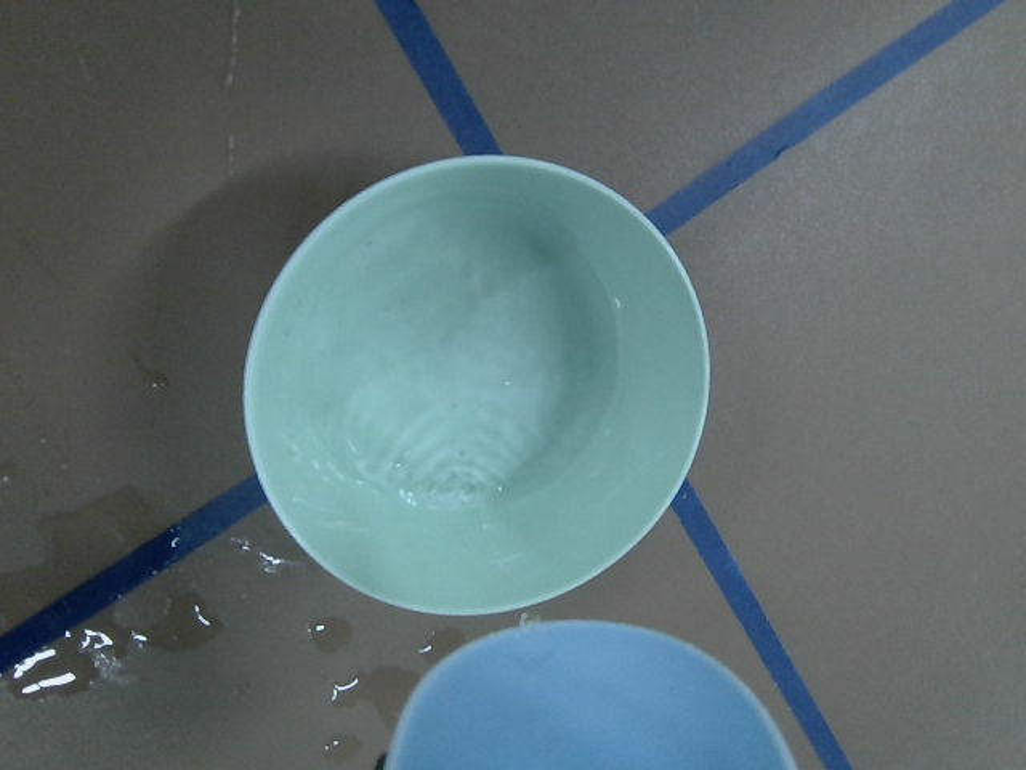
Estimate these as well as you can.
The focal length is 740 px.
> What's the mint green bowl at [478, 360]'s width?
11.9 centimetres
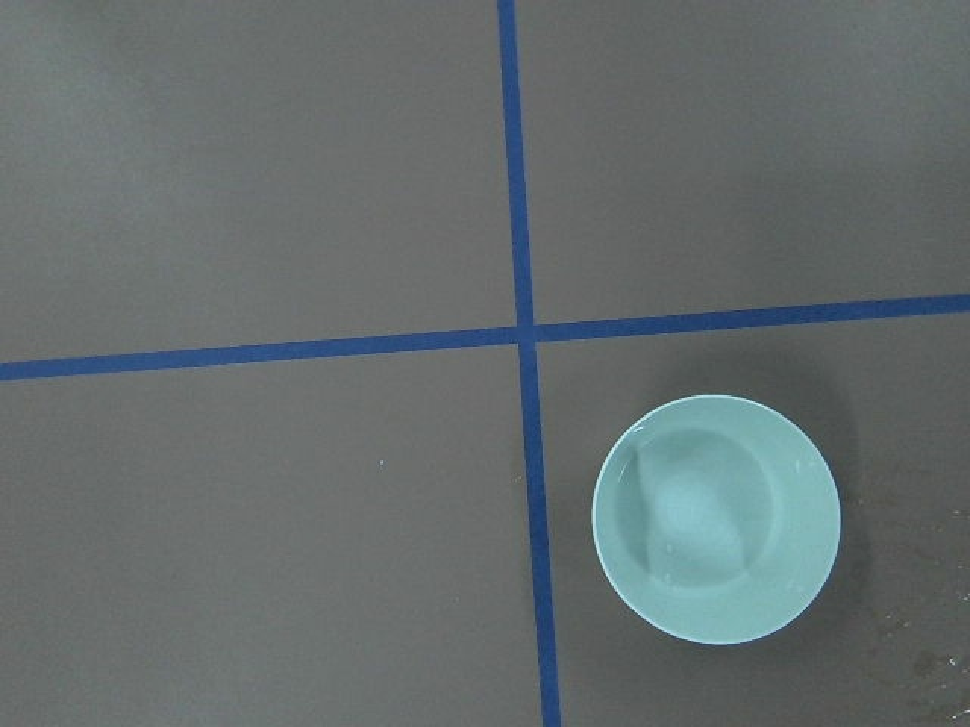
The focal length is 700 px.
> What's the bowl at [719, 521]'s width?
12.4 centimetres
